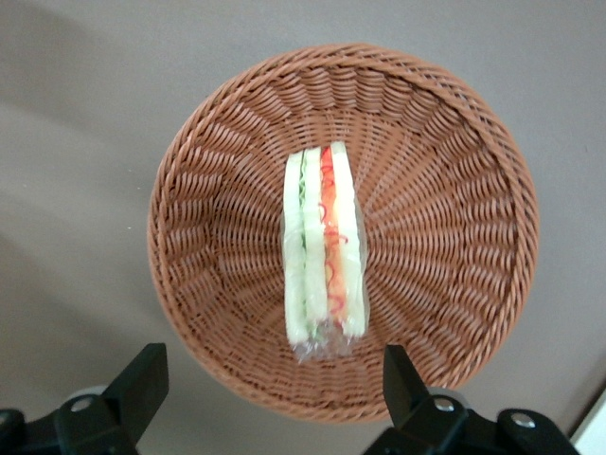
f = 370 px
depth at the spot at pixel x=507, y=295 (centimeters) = 27.1
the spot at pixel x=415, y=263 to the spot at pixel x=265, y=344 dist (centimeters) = 15.1
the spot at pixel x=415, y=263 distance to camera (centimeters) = 31.1
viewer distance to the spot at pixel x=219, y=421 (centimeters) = 37.5
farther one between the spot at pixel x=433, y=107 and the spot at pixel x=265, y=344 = spot at pixel x=265, y=344
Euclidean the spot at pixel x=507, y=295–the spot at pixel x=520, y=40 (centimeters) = 20.1
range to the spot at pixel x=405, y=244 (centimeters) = 30.9
